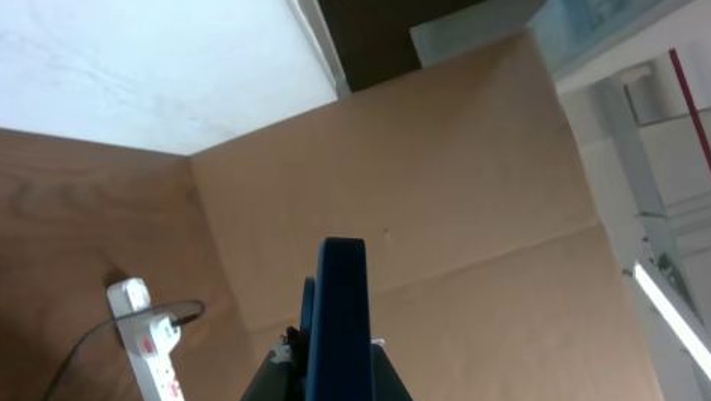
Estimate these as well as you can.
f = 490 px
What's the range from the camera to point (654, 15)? The depth is 2491 mm.
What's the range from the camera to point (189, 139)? The depth is 893 mm.
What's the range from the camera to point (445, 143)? The depth is 993 mm.
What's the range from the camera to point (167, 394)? The depth is 642 mm.
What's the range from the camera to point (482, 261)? The depth is 1002 mm.
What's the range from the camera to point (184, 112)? The depth is 692 mm.
